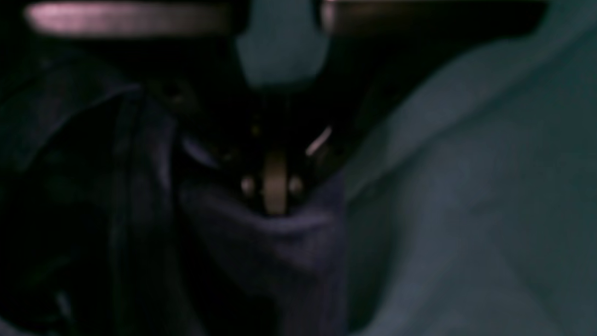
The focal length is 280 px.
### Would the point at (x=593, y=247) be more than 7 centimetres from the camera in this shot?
yes

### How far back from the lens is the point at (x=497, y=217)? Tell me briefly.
Looks like 14.5 centimetres.

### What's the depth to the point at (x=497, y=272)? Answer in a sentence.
Its depth is about 14.6 centimetres.

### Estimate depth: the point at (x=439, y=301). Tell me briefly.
Depth: 15.0 centimetres.

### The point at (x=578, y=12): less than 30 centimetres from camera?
yes

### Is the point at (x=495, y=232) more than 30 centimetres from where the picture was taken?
no

